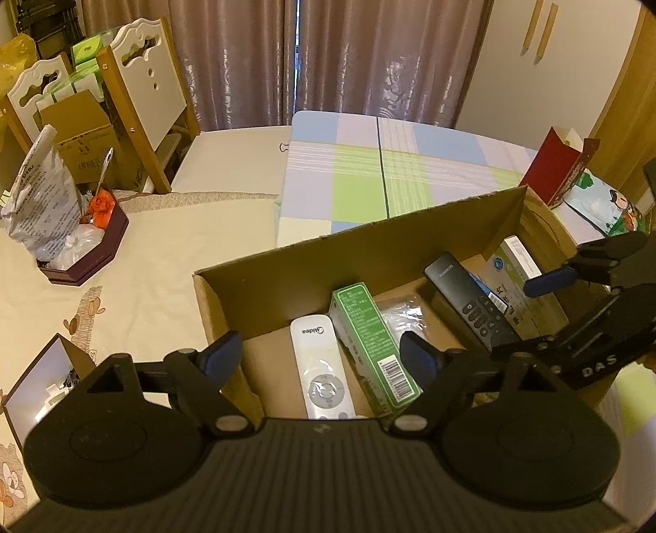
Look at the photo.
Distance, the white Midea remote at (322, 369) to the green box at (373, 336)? Roughly 5.9 centimeters in a straight line.
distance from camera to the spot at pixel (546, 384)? I'd say 6.7 centimeters.
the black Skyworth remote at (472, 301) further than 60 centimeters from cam no
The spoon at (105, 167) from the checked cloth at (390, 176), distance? Looks like 75.8 centimeters.
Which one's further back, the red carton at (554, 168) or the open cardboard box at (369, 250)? The more distant is the red carton.
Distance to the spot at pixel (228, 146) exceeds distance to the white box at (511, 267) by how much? 70.6 centimeters farther.
